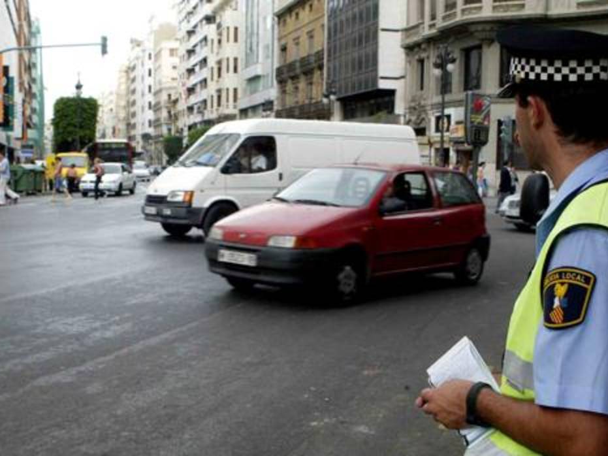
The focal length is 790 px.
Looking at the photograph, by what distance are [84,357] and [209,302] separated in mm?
2640

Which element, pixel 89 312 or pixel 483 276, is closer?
pixel 89 312

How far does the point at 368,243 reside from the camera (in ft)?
29.6

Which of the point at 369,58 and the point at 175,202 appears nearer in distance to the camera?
the point at 175,202

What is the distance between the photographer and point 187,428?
15.2 ft

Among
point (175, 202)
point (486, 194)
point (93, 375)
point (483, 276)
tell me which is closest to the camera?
point (93, 375)

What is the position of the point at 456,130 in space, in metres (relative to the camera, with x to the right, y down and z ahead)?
(8.34, -5.30, 43.57)

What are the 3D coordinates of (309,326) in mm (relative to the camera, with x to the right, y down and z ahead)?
(56, 950, 7643)

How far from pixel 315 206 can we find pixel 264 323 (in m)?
2.04

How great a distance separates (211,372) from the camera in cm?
586

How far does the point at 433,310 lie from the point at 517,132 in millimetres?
6963

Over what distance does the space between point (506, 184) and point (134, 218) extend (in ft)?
40.1

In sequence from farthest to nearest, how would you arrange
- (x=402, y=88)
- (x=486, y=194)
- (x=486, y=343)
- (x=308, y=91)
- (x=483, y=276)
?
1. (x=308, y=91)
2. (x=402, y=88)
3. (x=486, y=194)
4. (x=483, y=276)
5. (x=486, y=343)

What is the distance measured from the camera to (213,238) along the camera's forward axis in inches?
365

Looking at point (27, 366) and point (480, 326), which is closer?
point (27, 366)

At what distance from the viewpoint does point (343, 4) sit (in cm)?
5934

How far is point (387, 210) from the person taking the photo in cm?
932

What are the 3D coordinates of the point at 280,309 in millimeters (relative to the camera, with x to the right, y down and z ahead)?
(-252, 877, 8442)

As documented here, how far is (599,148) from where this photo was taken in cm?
177

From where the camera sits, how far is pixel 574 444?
1545 millimetres

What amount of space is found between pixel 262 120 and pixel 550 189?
13.6 meters

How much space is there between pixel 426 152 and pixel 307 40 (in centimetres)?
2528

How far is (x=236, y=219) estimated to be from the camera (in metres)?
9.29
